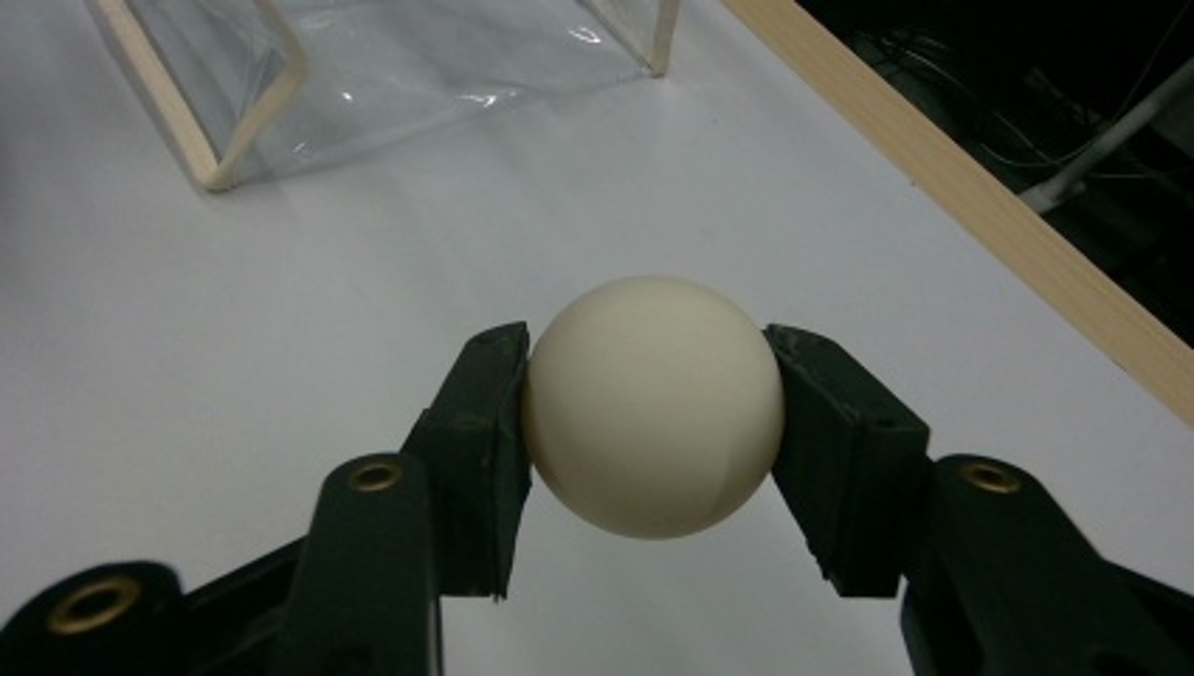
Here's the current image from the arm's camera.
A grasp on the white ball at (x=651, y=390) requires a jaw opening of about thirty-six millimetres.
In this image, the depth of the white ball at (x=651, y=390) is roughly eighty-one millimetres.
